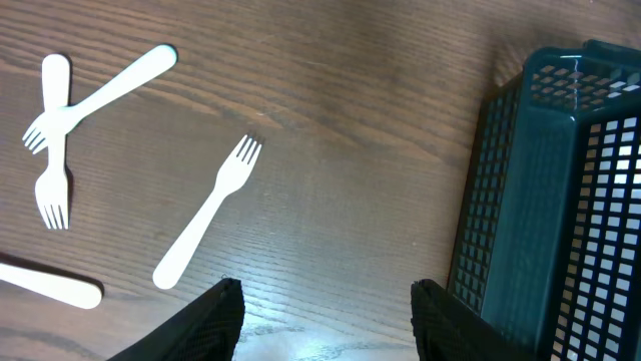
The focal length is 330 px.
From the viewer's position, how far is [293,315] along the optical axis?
31.0 centimetres

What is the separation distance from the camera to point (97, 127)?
30.1 centimetres

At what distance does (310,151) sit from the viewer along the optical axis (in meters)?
0.314

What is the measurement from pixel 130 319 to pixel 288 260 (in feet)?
0.513

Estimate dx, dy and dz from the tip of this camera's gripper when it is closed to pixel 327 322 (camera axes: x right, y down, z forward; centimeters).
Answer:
(0.5, 10.2, 21.7)

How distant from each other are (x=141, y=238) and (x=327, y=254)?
174 millimetres

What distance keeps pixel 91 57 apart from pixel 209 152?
0.141m

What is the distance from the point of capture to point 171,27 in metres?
0.307

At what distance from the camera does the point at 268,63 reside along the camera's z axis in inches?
12.31

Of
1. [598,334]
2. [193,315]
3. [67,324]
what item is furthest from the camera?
[67,324]

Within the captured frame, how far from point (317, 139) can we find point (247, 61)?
0.101 meters

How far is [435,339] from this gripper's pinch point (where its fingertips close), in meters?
0.033

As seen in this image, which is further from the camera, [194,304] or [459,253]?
[459,253]

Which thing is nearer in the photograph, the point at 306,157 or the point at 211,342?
the point at 211,342

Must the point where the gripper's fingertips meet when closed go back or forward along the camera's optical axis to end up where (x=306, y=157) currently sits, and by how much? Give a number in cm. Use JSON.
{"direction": "forward", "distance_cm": 21.8}

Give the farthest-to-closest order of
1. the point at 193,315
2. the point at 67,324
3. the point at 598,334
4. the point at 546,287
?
the point at 546,287, the point at 67,324, the point at 598,334, the point at 193,315

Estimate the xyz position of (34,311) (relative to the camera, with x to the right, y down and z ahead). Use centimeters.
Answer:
(-26.4, 11.9, 29.5)

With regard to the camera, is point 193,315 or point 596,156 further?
point 596,156

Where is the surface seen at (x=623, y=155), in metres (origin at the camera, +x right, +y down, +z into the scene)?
(0.259, -0.022, 0.277)

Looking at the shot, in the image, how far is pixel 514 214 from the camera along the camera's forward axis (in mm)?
319

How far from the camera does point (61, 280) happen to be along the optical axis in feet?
0.961

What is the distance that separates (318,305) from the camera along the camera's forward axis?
1.023ft

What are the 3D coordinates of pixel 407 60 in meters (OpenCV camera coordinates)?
(0.083, -0.119, 0.321)

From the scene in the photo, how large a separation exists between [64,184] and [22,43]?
0.448 ft

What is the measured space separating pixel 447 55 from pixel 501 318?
10.44 inches

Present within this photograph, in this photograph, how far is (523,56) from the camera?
1.081 feet

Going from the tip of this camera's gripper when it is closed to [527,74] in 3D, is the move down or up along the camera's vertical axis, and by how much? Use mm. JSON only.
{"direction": "up", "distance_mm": 113}
